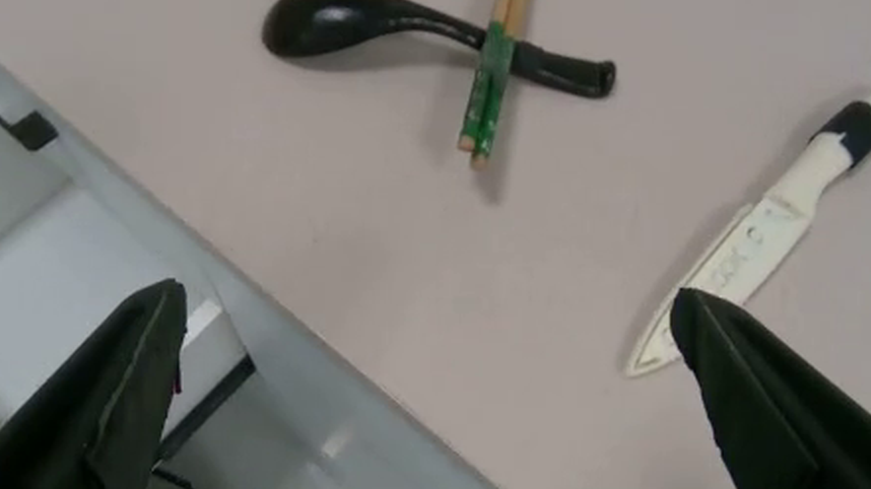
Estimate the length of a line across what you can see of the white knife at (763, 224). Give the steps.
Real size ≈ 2.7 cm
Edge pixels: (743, 207), (791, 248)
Apparent size = √((791 - 743)² + (248 - 207)²) = 63 px
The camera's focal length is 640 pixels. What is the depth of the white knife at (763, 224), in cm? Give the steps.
Distance = focal length × real size / apparent size = 640 × 2.7 / 63 = 27.4 cm
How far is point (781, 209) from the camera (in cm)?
28.2
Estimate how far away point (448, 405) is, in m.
0.26
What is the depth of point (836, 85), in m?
0.32
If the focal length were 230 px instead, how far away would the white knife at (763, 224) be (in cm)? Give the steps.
Distance = focal length × real size / apparent size = 230 × 2.7 / 63 = 9.9 cm
